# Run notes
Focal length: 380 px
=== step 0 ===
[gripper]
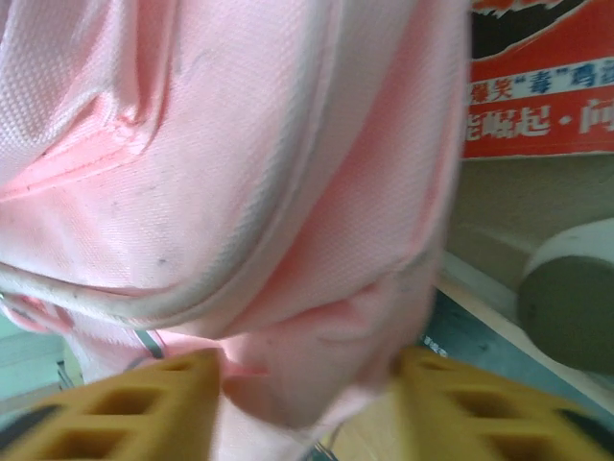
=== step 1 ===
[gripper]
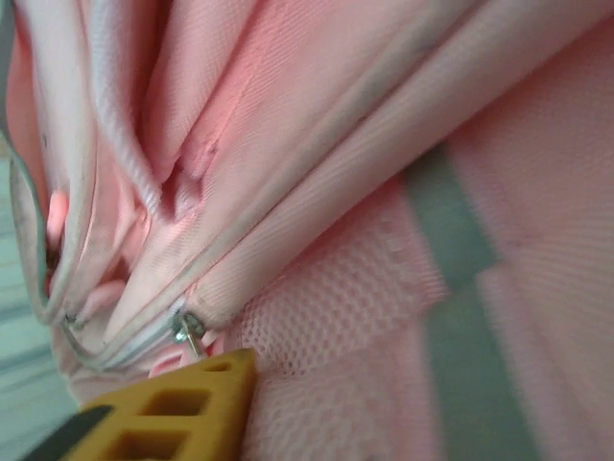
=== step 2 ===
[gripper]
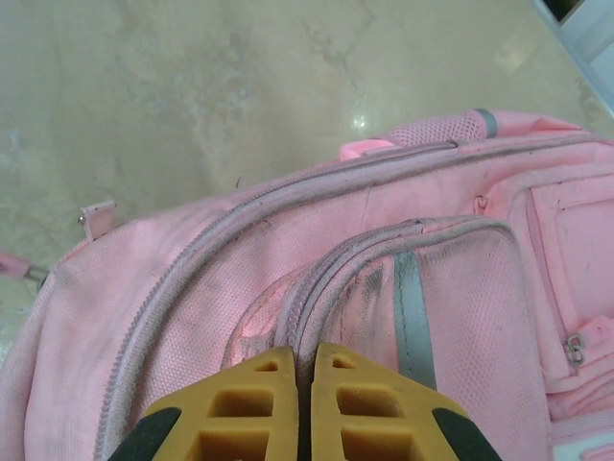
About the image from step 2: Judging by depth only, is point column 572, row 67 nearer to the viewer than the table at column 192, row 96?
no
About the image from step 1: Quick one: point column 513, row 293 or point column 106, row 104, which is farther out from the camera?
The more distant is point column 106, row 104.
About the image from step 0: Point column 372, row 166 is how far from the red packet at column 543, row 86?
Just about 0.054 meters.
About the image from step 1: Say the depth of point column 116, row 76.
Its depth is about 0.096 meters.
